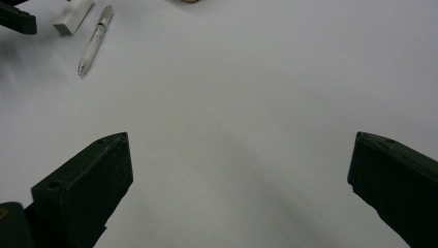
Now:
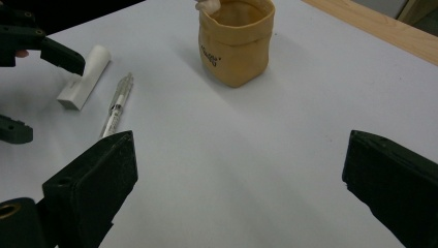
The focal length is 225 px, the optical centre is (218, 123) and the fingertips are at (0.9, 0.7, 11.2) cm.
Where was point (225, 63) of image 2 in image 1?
out of view
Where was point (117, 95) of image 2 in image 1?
[101, 18]
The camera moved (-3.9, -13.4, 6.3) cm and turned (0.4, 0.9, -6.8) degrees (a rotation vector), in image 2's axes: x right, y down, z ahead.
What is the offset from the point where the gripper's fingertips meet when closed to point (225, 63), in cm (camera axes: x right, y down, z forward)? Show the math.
Match in image 1: out of view, so can't triangulate
Depth ≈ 23.3 cm
Right of the camera = (x − centre x) × depth / focal length = (225 − 218) × 23.3 / 225 = 0.7 cm
Down from the camera = (y − centre y) × depth / focal length = (63 − 123) × 23.3 / 225 = -6.2 cm
From the fingertips = (right, down, depth) − fingertips = (0.7, -6.2, 23.3) − (0.9, 0.7, 11.2) = (-0.2, -6.9, 12.1) cm
If I closed now, would that point be between the fingertips? no
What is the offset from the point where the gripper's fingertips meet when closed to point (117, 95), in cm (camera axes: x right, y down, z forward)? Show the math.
Match in image 1: (101, 18)
Lens distortion: small
Corrected for the turn = (101, 18) rotated by (-0.4, -0.9, 6.8) degrees = (110, 6)
Shift in y = 6 − 95 = -89 px
Pixels from centre = 6 − 123 = -117 px
Depth = (focal length × move down − pixels from centre × move ahead) / shift = (225 × (-13.4) − (-117) × 6.3) / (-89) = (-3015 − (-737.1)) / (-89) = -2277.9 / (-89) = 25.6 cm
Right of the camera = (x − centre x) × depth / focal length = (117 − 218) × 25.6 / 225 = -11.5 cm
Down from the camera = (y − centre y) × depth / focal length = (95 − 123) × 25.6 / 225 = -3.2 cm
From the fingertips = (right, down, depth) − fingertips = (-11.5, -3.2, 25.6) − (0.9, 0.7, 11.2) = (-12.4, -3.9, 14.4) cm
If I closed now, would that point be between the fingertips? no
